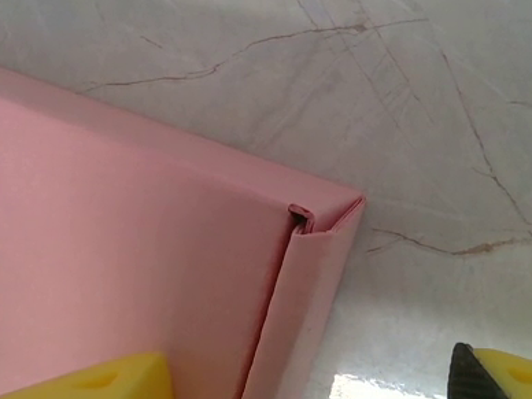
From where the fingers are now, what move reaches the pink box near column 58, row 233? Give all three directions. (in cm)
Estimate: 4.6 centimetres left, 1.9 centimetres up and 1.5 centimetres forward.
